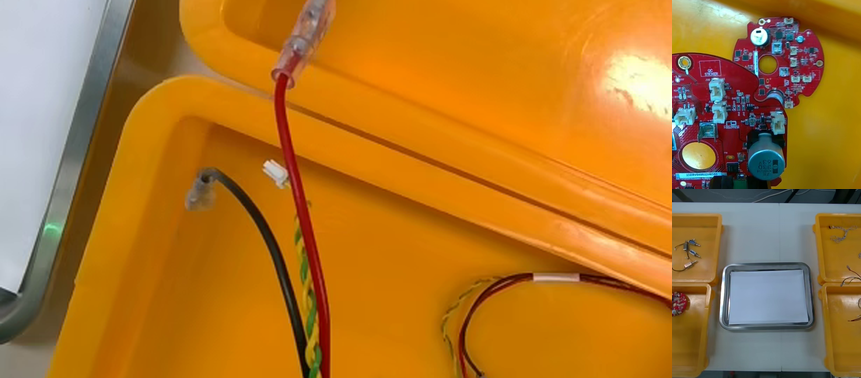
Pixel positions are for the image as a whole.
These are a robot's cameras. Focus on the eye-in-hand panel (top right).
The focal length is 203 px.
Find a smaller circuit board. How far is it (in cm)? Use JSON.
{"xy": [781, 61], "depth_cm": 20.1}
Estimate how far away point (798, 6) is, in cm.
16.4
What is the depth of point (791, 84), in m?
0.203
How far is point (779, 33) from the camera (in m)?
0.197
